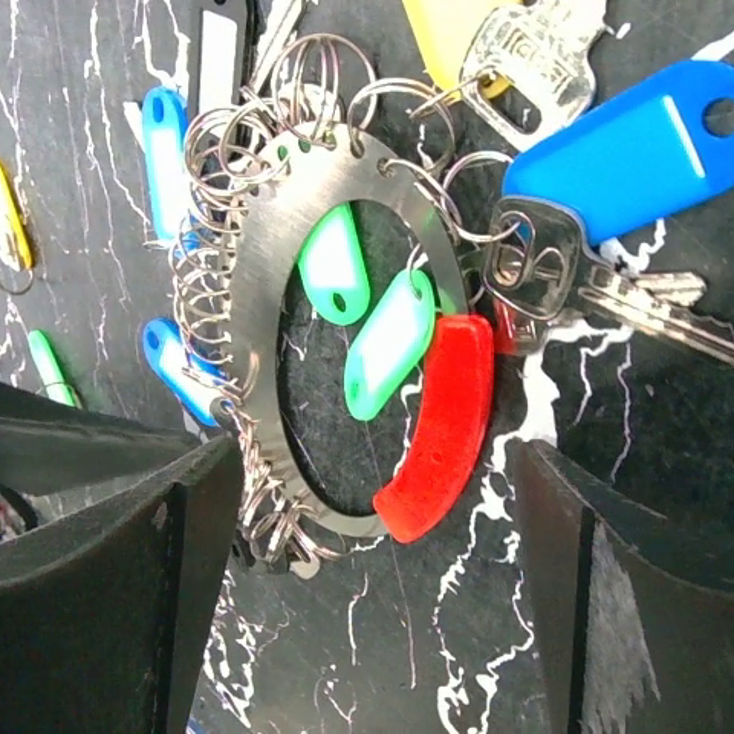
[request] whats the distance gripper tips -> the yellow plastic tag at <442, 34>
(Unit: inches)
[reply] About 3.4 in
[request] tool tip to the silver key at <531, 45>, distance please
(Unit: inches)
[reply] About 3.5 in
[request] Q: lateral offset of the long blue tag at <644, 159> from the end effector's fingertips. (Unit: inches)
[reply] 1.9 in to the right
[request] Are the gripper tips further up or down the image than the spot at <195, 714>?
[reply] Up
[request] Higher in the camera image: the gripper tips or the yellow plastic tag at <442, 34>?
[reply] The yellow plastic tag at <442, 34>
